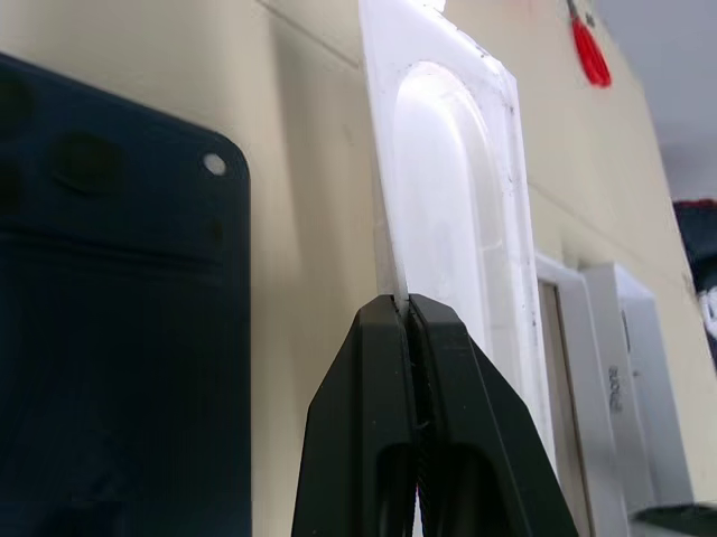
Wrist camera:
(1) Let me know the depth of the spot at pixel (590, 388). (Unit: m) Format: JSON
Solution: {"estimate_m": 0.287}
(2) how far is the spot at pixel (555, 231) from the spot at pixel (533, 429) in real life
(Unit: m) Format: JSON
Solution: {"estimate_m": 0.301}
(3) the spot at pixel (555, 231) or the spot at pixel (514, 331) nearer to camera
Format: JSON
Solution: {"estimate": "spot at pixel (514, 331)"}
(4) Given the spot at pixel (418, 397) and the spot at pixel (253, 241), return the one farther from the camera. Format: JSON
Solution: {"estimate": "spot at pixel (253, 241)"}
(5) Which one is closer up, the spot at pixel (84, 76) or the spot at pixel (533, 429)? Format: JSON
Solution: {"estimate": "spot at pixel (533, 429)"}
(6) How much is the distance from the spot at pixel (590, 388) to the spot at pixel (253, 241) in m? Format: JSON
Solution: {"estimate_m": 0.249}
